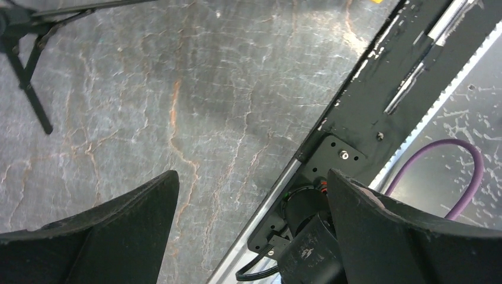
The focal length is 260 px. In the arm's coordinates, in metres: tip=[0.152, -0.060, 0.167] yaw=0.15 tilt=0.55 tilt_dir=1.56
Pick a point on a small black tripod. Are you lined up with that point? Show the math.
Small black tripod: pixel (23, 22)
Spot straight below the gripper: (239, 112)
Gap right in the image ~ -0.160 m
Gap up in the image ~ 0.090 m
Image right, in the arm's axes = (cos(yaw), sin(yaw)) = (cos(0.15), sin(0.15)) = (0.989, 0.149)
Image up, in the arm's axes = (-sin(yaw), cos(yaw)) = (-0.149, 0.989)
Move = gap right * image right + gap up * image up = -0.160 * (0.989, 0.149) + 0.090 * (-0.149, 0.989) = (-0.172, 0.065) m
Goal = tip + move = (0.152, -0.060) + (-0.172, 0.065) = (-0.020, 0.005) m
Distance to move = sqrt((-0.172)**2 + 0.065**2) = 0.184 m
Lined up (within 0.02 m)? 0.184 >= 0.02, so no
